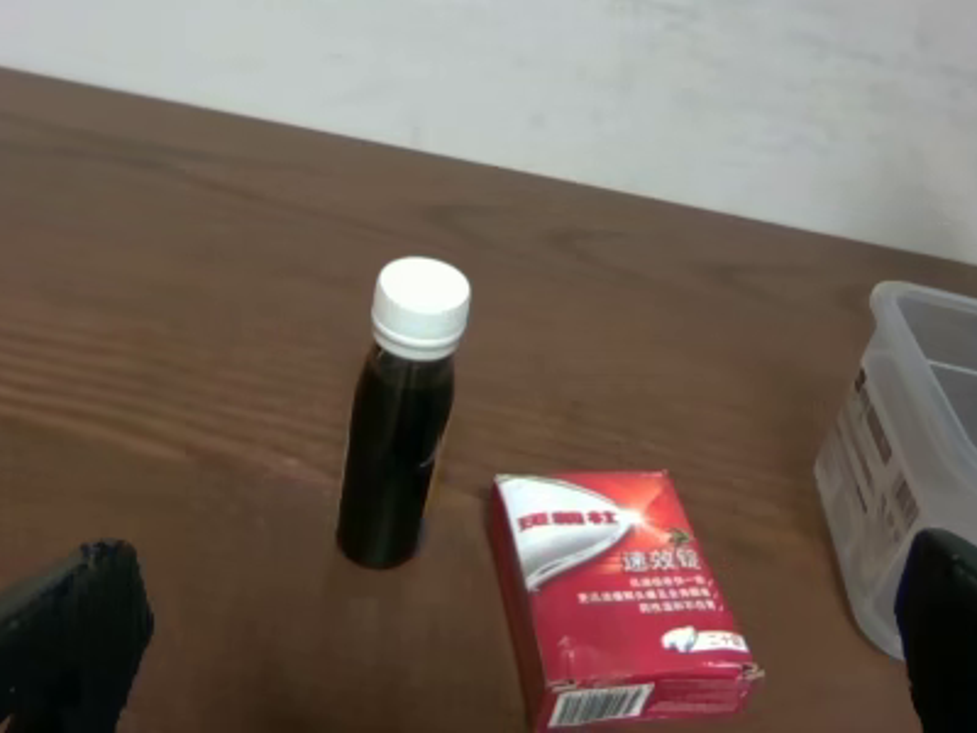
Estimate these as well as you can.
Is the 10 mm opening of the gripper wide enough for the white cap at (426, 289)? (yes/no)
No.

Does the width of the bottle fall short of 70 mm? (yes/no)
Yes.

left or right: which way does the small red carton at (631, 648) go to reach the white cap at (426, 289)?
left

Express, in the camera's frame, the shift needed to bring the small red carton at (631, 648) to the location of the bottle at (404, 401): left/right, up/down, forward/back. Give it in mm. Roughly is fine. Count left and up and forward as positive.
[71, 75, 6]

